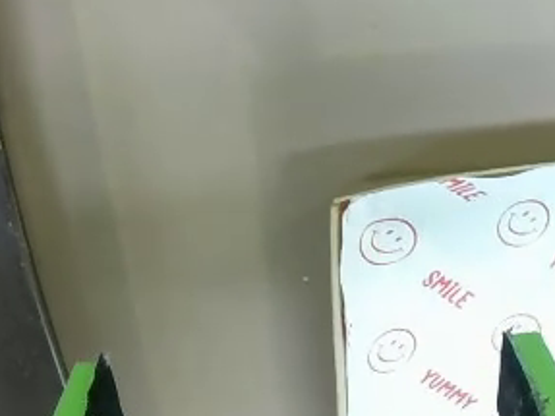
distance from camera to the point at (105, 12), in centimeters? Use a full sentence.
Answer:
Seen from the camera, the point at (105, 12) lies at a depth of 19.0 cm.
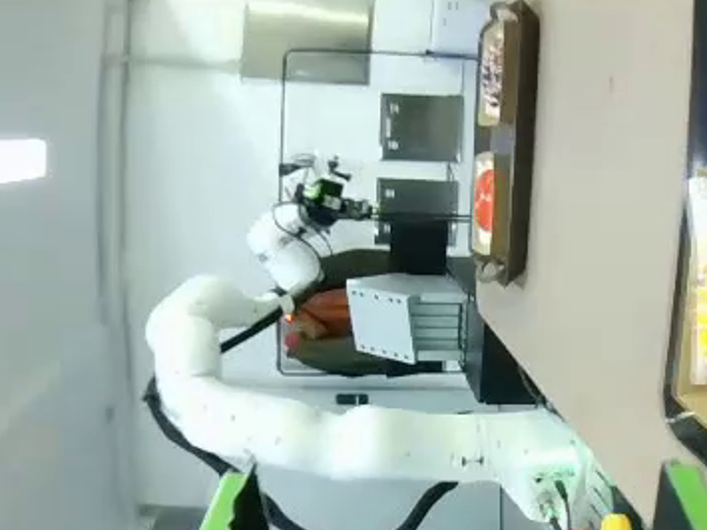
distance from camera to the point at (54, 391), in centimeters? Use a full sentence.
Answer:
Seen from the camera, the point at (54, 391) lies at a depth of 343.7 cm.
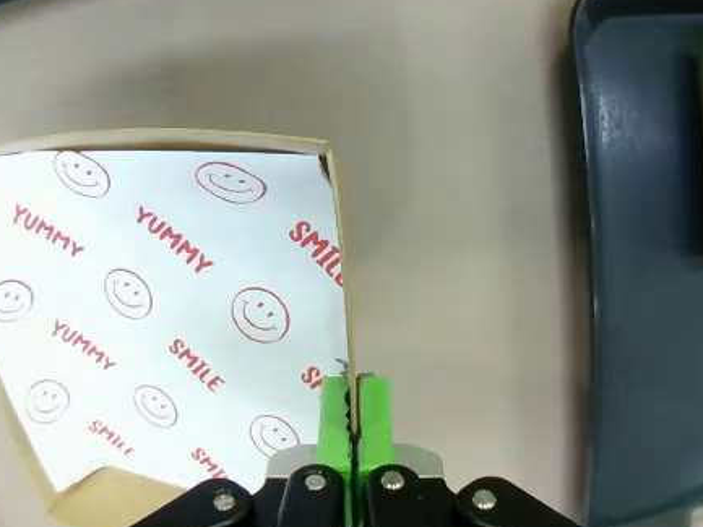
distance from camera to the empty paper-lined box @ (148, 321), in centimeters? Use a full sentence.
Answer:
Seen from the camera, the empty paper-lined box @ (148, 321) lies at a depth of 15.5 cm.
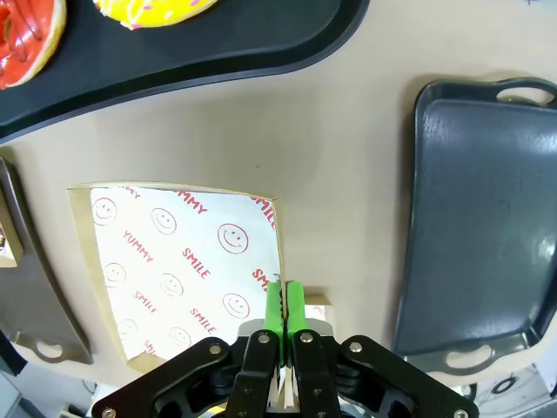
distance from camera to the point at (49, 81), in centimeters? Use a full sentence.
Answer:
Seen from the camera, the point at (49, 81) lies at a depth of 27.4 cm.
